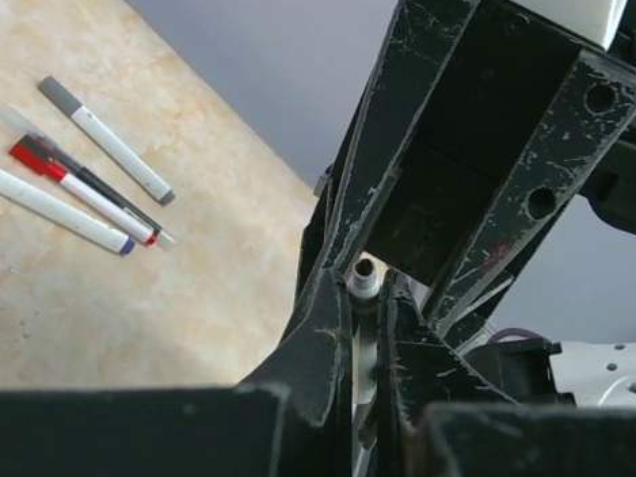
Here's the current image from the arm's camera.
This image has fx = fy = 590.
> Please determine how far apart the surface at x=195, y=160 and the surface at x=408, y=14 are. I need it in cm. Roughly is fine.
about 37cm
> How much farther from the viewer is the surface at x=7, y=141 than the surface at x=479, y=109, in cm? Roughly is fine.
about 21cm
> Tell me how far into the scene the surface at x=195, y=160 sits, measured from the camera. I need it in cm. Roughly is fine.
about 51cm
> distance camera the surface at x=381, y=141
I need it in cm. Roughly is fine.
about 17cm
> Compared to the surface at x=48, y=373, how much farther from the lens is the surface at x=107, y=110, in cm? Roughly is fine.
about 15cm
> For this image, determine the depth of the surface at x=408, y=14. I need it in cm. Roughly is fine.
about 16cm
